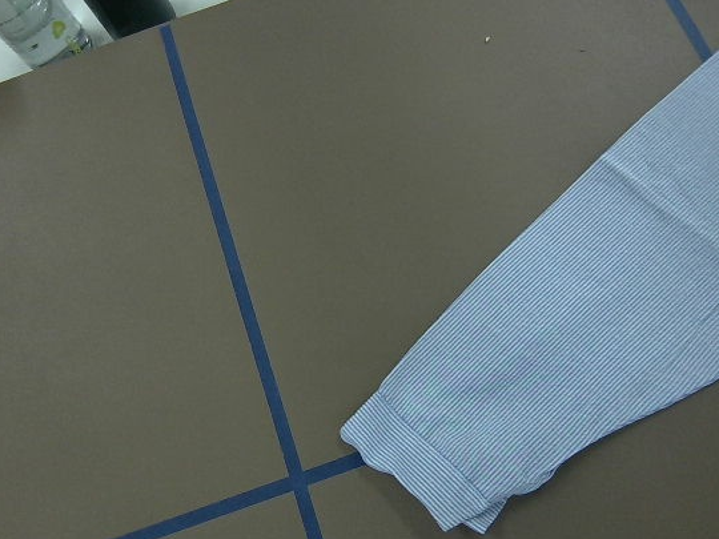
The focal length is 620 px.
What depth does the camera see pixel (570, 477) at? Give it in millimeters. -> 409 mm
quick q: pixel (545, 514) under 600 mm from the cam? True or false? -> true
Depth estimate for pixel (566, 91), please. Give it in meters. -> 0.490 m
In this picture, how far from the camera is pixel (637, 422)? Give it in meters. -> 0.414 m
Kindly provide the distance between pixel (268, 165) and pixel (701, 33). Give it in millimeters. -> 359 mm
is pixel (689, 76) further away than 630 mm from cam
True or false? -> false
